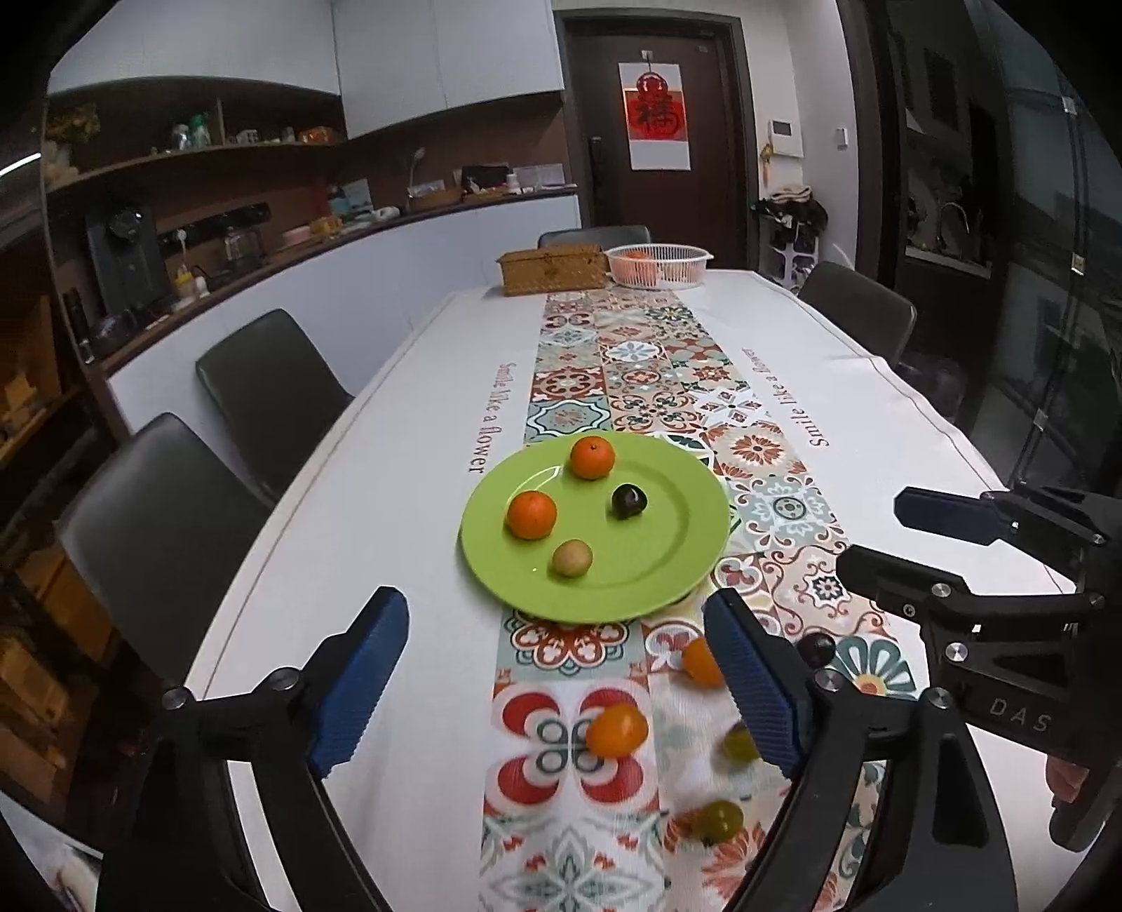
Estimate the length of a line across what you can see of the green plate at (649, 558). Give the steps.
Actual span: about 21.4 cm
Opposite edges: (461, 543), (727, 512)
Span in the image = sqrt((727 - 461)^2 + (543 - 512)^2) = 268 px
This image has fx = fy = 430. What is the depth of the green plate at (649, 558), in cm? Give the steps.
Distance = focal length * actual span / span in the image = 430 * 21.4 / 268 = 34.3 cm
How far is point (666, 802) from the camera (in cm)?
18.3
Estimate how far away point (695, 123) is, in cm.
166.0
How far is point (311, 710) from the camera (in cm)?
6.4
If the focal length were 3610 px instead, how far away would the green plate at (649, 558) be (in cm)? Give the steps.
Distance = focal length * actual span / span in the image = 3610 * 21.4 / 268 = 288.3 cm
